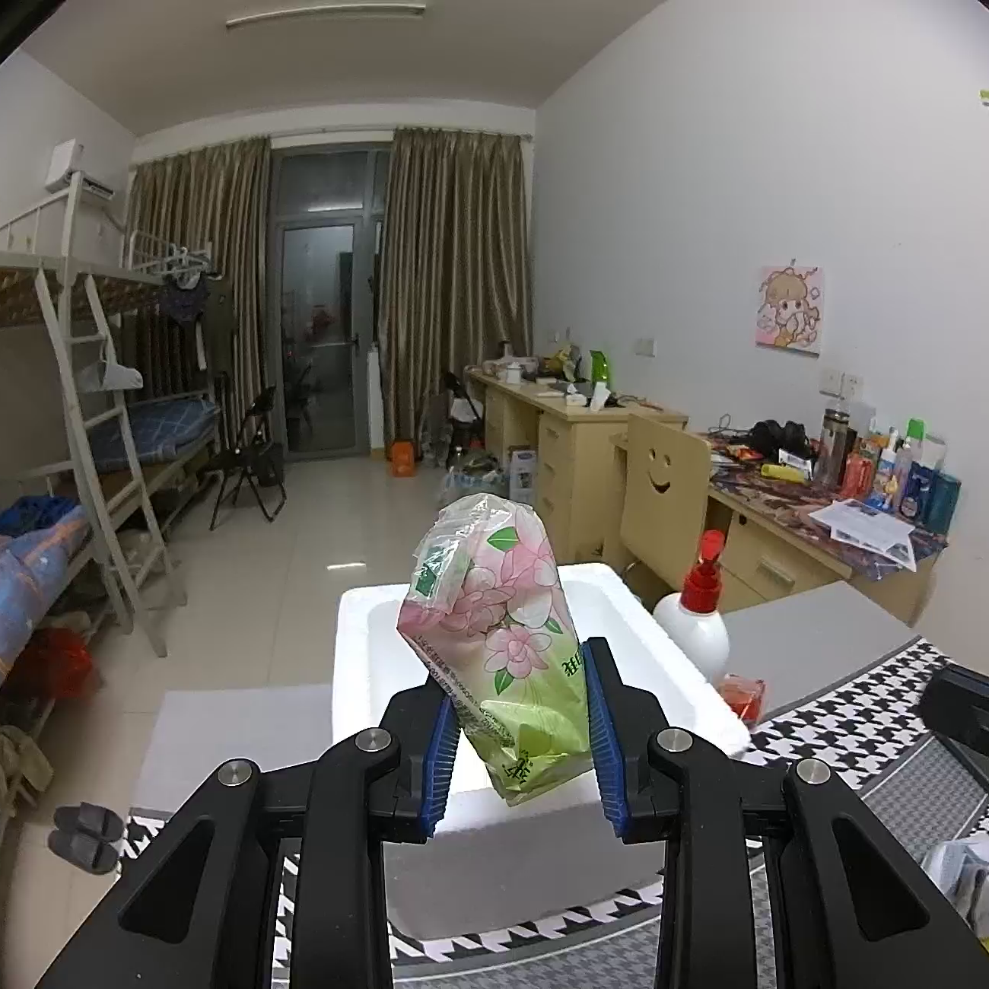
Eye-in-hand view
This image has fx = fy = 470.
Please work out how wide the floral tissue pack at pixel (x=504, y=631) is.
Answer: Around 3.5 cm.
